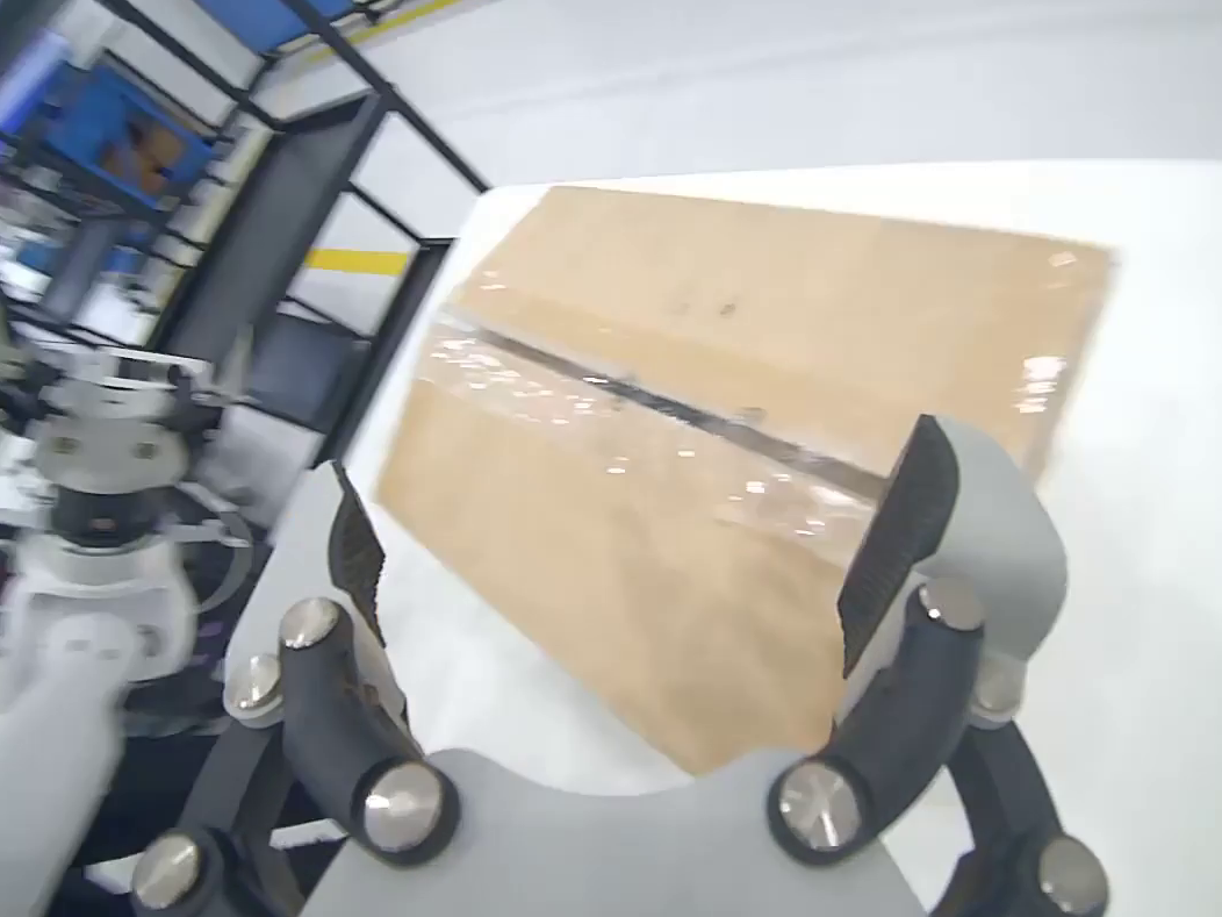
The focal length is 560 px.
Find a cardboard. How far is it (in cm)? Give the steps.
Pixel: (675, 559)
Opposite edges: (539, 643), (875, 219)
Span in the image = sqrt((875 - 539)^2 + (643 - 219)^2) = 541 px
Real span: about 24.1 cm
Depth = focal length * real span / span in the image = 560 * 24.1 / 541 = 24.9 cm
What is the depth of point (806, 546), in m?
0.205
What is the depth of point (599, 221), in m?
0.332
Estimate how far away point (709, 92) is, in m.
1.551
